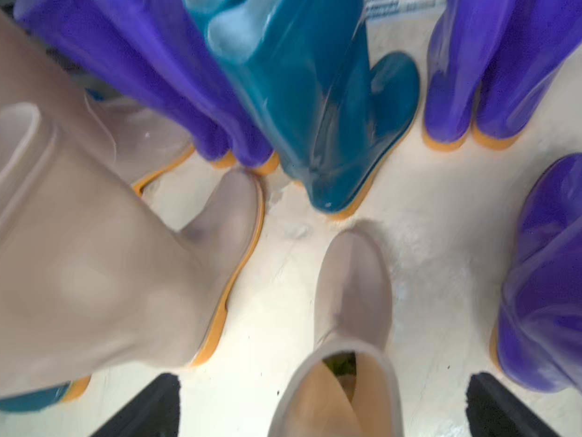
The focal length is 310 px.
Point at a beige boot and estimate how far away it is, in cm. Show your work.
Position in the image: (45, 282)
Opposite edges: (34, 105), (84, 375)
Apparent size = sqrt((84 - 34)**2 + (375 - 105)**2) = 275 px
Actual size ~ 18.7 cm
Depth = focal length * actual size / apparent size = 310 * 18.7 / 275 = 21.1 cm
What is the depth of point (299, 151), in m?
0.270
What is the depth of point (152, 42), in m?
0.253
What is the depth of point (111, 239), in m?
0.246
